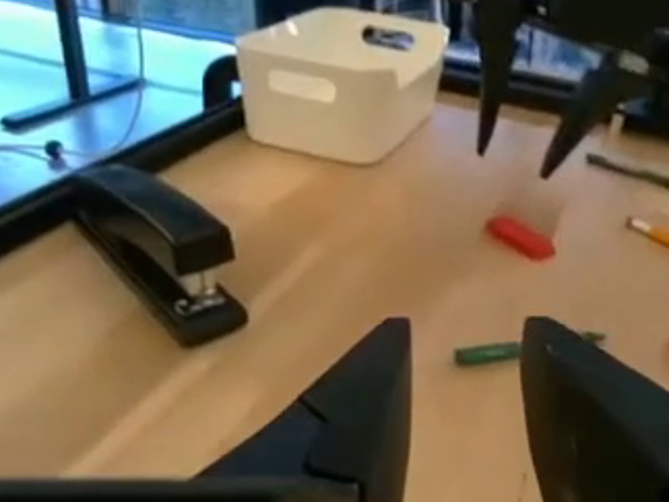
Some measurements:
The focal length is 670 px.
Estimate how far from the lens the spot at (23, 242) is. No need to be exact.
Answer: 42 centimeters.
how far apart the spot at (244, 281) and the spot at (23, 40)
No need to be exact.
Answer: 389 centimeters.
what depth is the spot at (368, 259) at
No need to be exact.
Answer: 42 centimeters.
